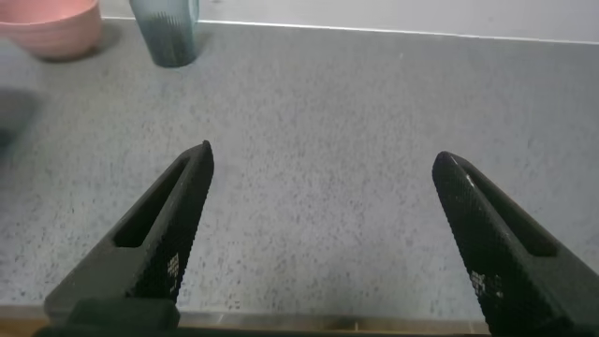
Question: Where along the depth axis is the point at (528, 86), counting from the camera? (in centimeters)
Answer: Roughly 50.3 cm from the viewpoint.

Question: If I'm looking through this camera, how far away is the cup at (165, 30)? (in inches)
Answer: About 17.6 in from the camera.

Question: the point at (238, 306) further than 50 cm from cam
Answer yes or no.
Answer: no

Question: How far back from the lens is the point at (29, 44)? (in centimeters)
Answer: The depth is 44.8 cm.

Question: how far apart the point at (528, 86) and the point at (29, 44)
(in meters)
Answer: They're about 0.789 m apart.

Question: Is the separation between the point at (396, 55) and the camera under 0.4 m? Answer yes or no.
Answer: no

